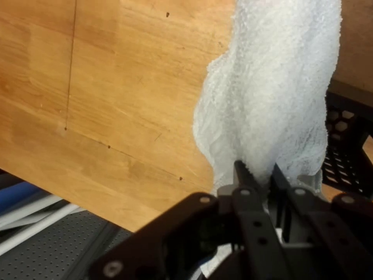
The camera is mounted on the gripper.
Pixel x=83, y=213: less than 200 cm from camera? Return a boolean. true
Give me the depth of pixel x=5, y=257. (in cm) approximately 96 cm
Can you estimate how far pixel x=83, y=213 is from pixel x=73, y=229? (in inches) approximately 3 in
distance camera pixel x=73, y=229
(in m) approximately 1.06 m
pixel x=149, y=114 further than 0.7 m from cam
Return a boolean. false
